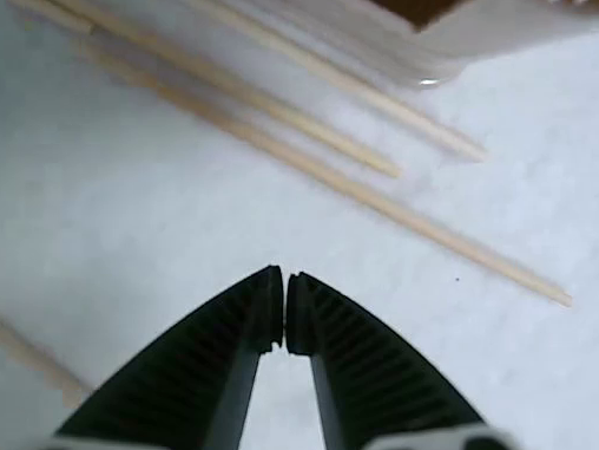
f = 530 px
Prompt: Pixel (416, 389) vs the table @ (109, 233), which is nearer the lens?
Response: pixel (416, 389)

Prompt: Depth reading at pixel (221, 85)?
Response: 188 millimetres

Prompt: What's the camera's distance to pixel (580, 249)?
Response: 198 millimetres

